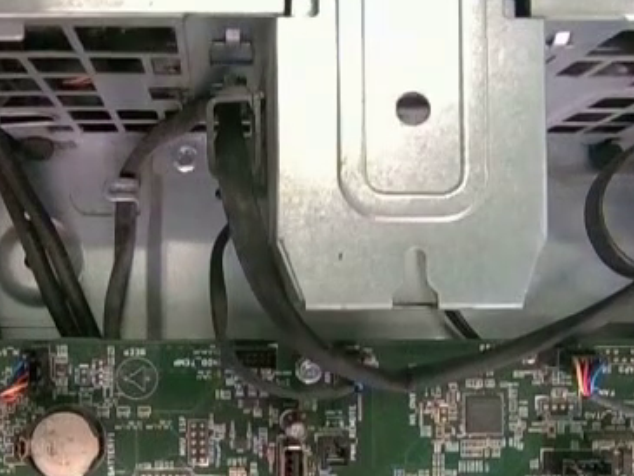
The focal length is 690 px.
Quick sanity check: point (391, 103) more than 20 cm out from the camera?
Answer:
No
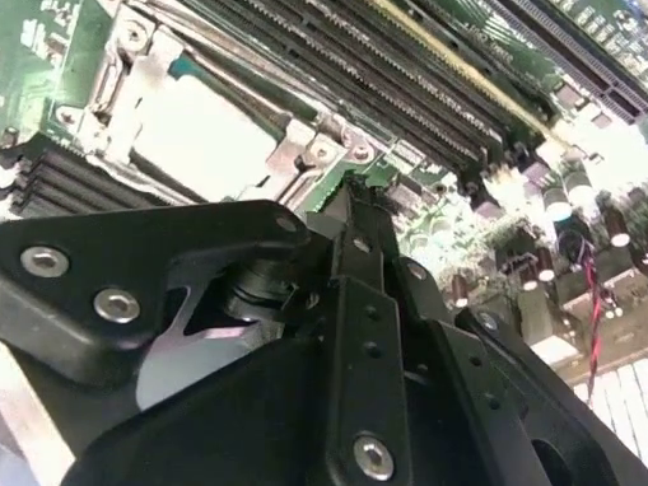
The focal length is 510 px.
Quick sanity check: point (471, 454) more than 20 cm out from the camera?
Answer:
No
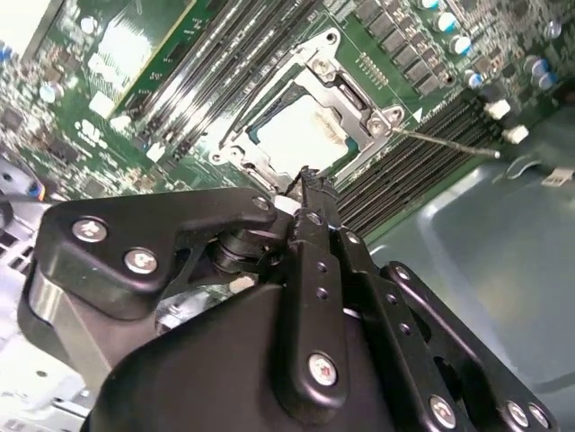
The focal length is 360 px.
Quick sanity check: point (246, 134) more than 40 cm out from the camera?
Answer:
No
